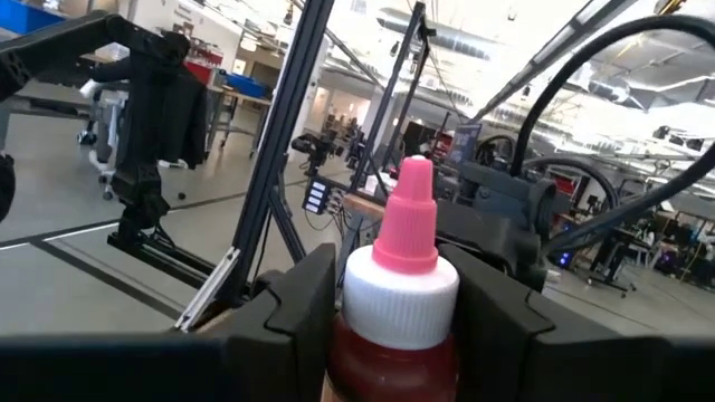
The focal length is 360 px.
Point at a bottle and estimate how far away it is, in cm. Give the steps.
Location: (393, 357)
Opposite edges: (345, 278), (458, 280)
Size in the image = sqrt((458 - 345)^2 + (280 - 278)^2) = 113 px
Physical size ≈ 2.6 cm
Distance from the camera = focal length * physical size / size in the image = 360 * 2.6 / 113 = 8.3 cm
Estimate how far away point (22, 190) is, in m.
2.511
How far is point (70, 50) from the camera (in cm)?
49.4
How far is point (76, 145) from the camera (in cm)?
377.5
